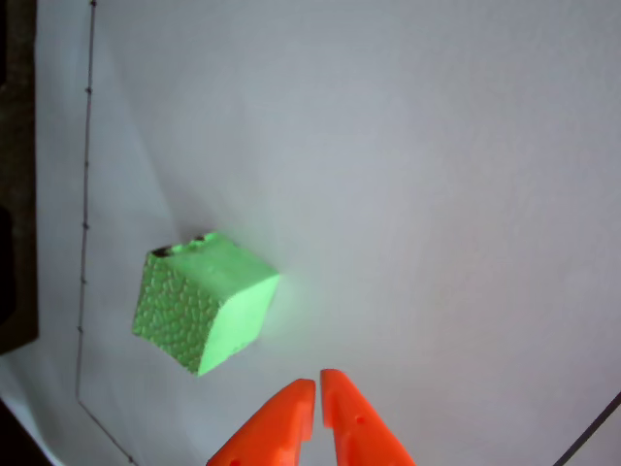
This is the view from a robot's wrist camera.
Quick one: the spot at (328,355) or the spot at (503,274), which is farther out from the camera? The spot at (328,355).
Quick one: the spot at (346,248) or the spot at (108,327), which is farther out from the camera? The spot at (108,327).
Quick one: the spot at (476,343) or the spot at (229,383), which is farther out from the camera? The spot at (229,383).
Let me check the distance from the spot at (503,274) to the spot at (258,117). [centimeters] 8.4 cm.
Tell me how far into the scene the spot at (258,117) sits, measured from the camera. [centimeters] 10.9 cm.
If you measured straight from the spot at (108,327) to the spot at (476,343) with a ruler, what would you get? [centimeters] 19.0 cm.
